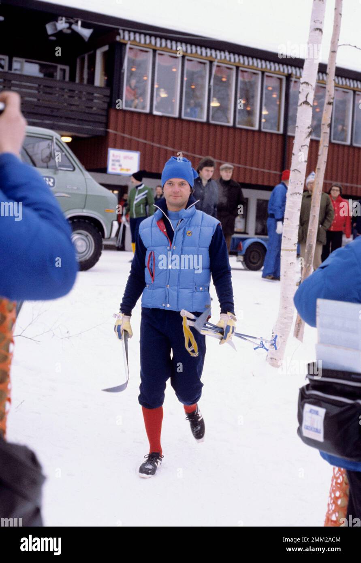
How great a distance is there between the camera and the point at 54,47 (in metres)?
20.2

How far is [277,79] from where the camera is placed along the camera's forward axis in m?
21.0

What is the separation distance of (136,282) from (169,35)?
1554cm

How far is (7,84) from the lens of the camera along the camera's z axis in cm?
1675

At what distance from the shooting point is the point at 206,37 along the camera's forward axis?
18.6m

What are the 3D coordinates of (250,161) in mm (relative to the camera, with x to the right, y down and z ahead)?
(2332, -3988, 20531)

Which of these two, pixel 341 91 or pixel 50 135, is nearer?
pixel 50 135

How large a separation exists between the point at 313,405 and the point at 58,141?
8.72m

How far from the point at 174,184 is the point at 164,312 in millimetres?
829

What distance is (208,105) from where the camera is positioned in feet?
64.4

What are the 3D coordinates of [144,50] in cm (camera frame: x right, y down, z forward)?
(-108, -687, 1841)

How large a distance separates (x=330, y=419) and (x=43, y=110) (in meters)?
16.6

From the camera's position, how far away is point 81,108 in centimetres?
1775

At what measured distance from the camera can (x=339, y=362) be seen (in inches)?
78.6

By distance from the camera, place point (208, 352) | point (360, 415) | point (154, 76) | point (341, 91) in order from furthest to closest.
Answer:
point (341, 91) > point (154, 76) > point (208, 352) > point (360, 415)

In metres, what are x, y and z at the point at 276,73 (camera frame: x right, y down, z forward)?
(3.20, -6.99, 20.80)

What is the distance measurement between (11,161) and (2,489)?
58cm

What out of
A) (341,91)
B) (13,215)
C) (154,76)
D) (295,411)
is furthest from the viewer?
(341,91)

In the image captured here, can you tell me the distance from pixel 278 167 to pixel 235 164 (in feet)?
6.03

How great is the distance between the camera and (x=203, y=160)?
27.8 feet

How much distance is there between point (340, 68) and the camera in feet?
70.1

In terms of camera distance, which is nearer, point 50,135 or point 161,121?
point 50,135

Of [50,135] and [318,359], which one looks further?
[50,135]
